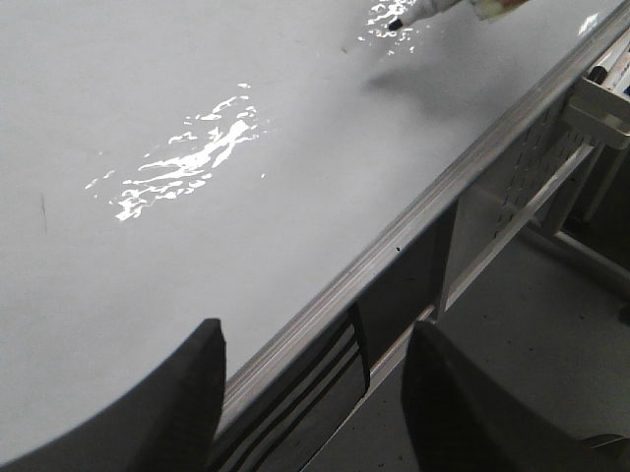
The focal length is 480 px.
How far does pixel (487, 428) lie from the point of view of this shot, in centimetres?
7.2

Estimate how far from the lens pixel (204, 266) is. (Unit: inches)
9.9

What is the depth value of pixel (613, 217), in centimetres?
117.5

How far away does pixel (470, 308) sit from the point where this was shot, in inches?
44.1

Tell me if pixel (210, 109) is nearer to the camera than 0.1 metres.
no

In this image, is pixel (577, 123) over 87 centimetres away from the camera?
no

